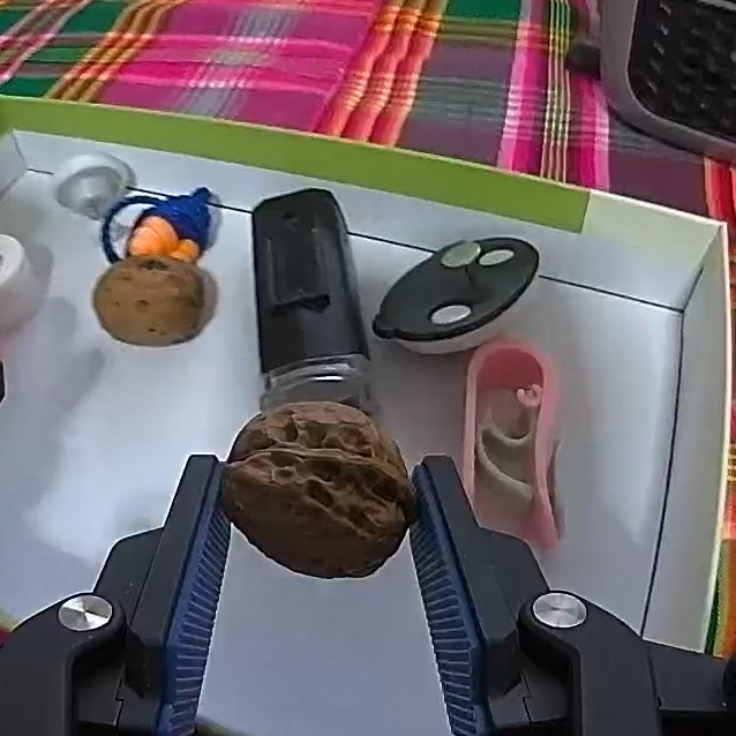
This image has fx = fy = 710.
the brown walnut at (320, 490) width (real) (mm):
29
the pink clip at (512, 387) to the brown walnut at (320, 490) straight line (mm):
75
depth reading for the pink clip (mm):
160
